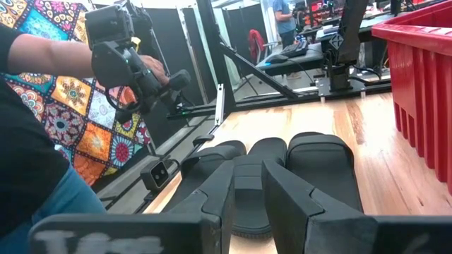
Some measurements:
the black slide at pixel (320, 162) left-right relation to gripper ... right
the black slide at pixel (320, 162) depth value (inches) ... 14
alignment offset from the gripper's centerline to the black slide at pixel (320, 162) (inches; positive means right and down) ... [5, 5]
